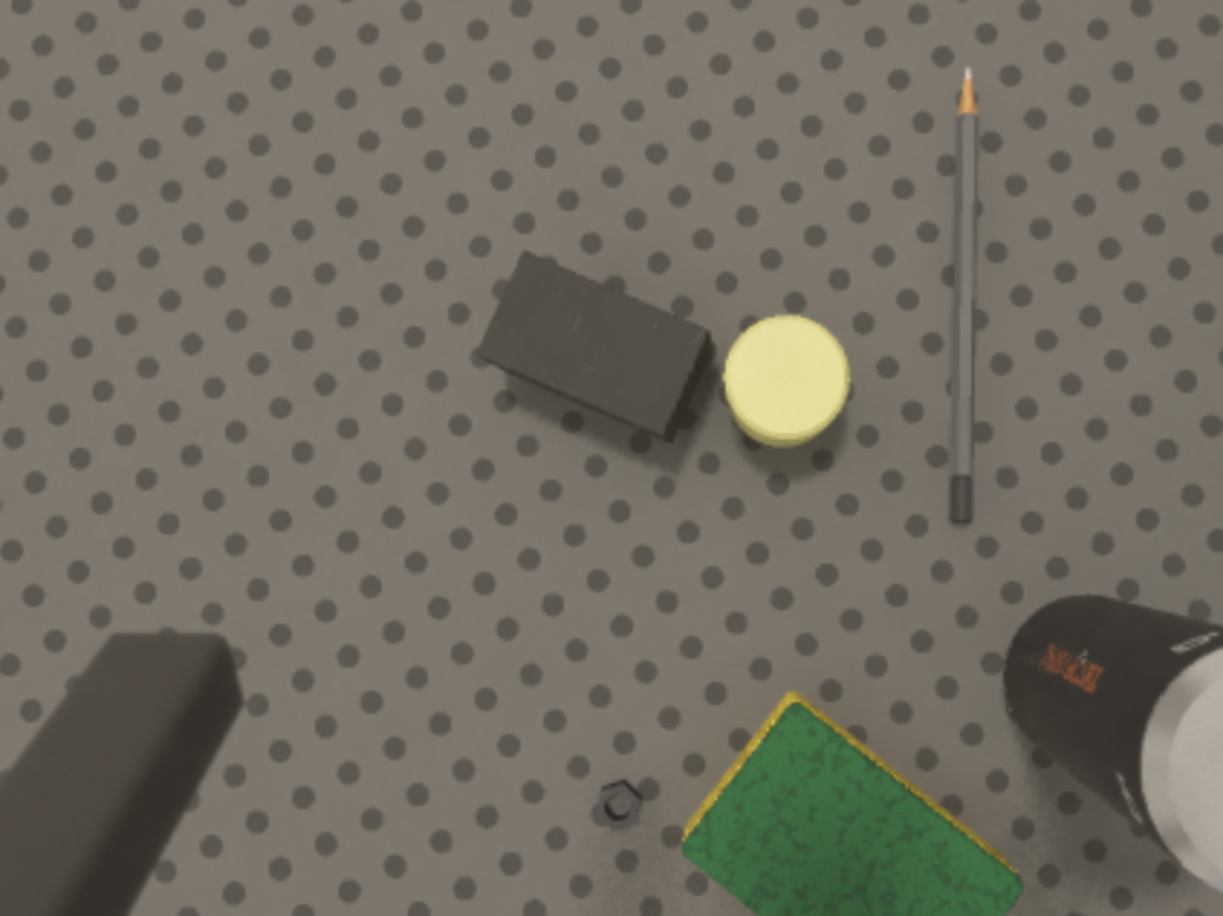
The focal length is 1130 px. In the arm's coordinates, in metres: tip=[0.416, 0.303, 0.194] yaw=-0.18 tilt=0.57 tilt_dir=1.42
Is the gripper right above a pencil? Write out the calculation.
Pencil: at (964, 310)
Going straight down, the gripper lands at: (772, 550)
Gap right in the picture ~ 0.061 m
Gap up in the picture ~ 0.077 m
Picture right, in the arm's axes = (cos(yaw), sin(yaw)) = (cos(-0.18), sin(-0.18)) = (0.984, -0.179)
Picture up, in the arm's axes = (-sin(yaw), cos(yaw)) = (0.179, 0.984)
Move = gap right * picture right + gap up * picture up = 0.061 * (0.984, -0.179) + 0.077 * (0.179, 0.984) = (0.074, 0.065) m
Goal = tip + move = (0.416, 0.303) + (0.074, 0.065) = (0.490, 0.368) m
Length of the move = sqrt(0.074**2 + 0.065**2) = 0.098 m
Lined up (within 0.02 m)? 0.098 >= 0.02, so no
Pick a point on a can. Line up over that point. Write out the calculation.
Can: at (1212, 741)
Going straight down, the gripper lands at: (772, 550)
Gap right in the picture ~ 0.085 m
Gap up in the picture ~ -0.033 m
Picture right, in the arm's axes = (cos(yaw), sin(yaw)) = (cos(-0.18), sin(-0.18)) = (0.984, -0.179)
Picture up, in the arm's axes = (-sin(yaw), cos(yaw)) = (0.179, 0.984)
Move = gap right * picture right + gap up * picture up = 0.085 * (0.984, -0.179) + (-0.033) * (0.179, 0.984) = (0.078, -0.048) m
Goal = tip + move = (0.416, 0.303) + (0.078, -0.048) = (0.494, 0.255) m
Length of the move = sqrt(0.078**2 + (-0.048)**2) = 0.092 m
Lined up before moving (within 0.02 m)? 0.092 >= 0.02, so no
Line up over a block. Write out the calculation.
Block: at (597, 348)
Going straight down, the gripper lands at: (772, 550)
Gap right in the picture ~ -0.053 m
Gap up in the picture ~ 0.061 m
Picture right, in the arm's axes = (cos(yaw), sin(yaw)) = (cos(-0.18), sin(-0.18)) = (0.984, -0.179)
Picture up, in the arm's axes = (-sin(yaw), cos(yaw)) = (0.179, 0.984)
Move = gap right * picture right + gap up * picture up = -0.053 * (0.984, -0.179) + 0.061 * (0.179, 0.984) = (-0.041, 0.070) m
Goal = tip + move = (0.416, 0.303) + (-0.041, 0.070) = (0.375, 0.373) m
Length of the move = sqrt((-0.041)**2 + 0.070**2) = 0.081 m
Lined up before moving (within 0.02 m)? 0.081 >= 0.02, so no
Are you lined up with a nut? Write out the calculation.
Nut: at (617, 790)
Going straight down, the gripper lands at: (772, 550)
Gap right in the picture ~ -0.049 m
Gap up in the picture ~ -0.075 m
Picture right, in the arm's axes = (cos(yaw), sin(yaw)) = (cos(-0.18), sin(-0.18)) = (0.984, -0.179)
Picture up, in the arm's axes = (-sin(yaw), cos(yaw)) = (0.179, 0.984)
Move = gap right * picture right + gap up * picture up = -0.049 * (0.984, -0.179) + (-0.075) * (0.179, 0.984) = (-0.062, -0.065) m
Goal = tip + move = (0.416, 0.303) + (-0.062, -0.065) = (0.354, 0.238) m
Length of the move = sqrt((-0.062)**2 + (-0.065)**2) = 0.090 m
Lined up (within 0.02 m)? 0.090 >= 0.02, so no
